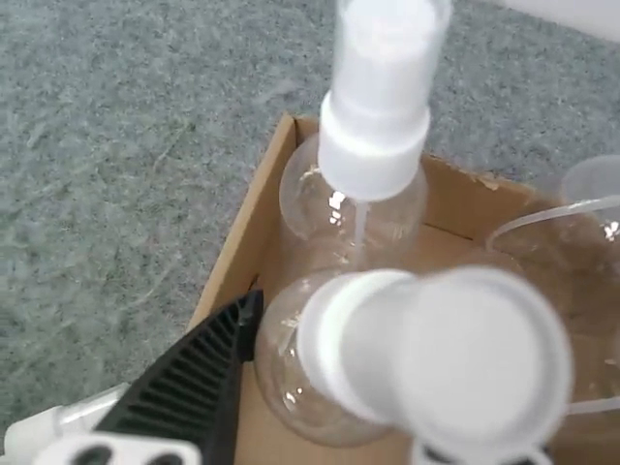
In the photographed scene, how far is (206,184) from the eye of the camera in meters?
0.244

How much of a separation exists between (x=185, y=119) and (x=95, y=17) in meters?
0.102

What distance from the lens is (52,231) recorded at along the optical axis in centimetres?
22.6

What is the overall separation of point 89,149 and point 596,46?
0.328m

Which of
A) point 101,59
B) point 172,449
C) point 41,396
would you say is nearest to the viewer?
point 172,449

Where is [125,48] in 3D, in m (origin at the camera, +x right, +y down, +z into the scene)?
(-0.121, -0.116, 0.276)

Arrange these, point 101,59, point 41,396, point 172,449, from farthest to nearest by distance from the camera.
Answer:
point 101,59, point 41,396, point 172,449

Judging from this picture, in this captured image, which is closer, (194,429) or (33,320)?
(194,429)

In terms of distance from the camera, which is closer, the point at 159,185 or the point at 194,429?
the point at 194,429

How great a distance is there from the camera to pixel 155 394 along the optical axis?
89 mm

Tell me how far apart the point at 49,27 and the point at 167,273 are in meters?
0.188

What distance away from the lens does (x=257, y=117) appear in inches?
10.38

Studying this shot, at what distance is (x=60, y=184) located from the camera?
0.776 feet

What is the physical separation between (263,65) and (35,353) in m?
0.205

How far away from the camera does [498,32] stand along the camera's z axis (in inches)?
11.53

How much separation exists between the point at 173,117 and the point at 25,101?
87mm

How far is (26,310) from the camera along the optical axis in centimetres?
21.1

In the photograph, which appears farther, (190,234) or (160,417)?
(190,234)

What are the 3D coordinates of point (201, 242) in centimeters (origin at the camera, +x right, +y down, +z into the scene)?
(-6.2, 0.5, 23.2)

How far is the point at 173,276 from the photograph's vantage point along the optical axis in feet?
0.736

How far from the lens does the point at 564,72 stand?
0.292 meters

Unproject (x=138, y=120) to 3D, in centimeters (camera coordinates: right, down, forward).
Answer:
(-10.5, -6.6, 25.6)

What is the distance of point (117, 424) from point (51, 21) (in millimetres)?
298
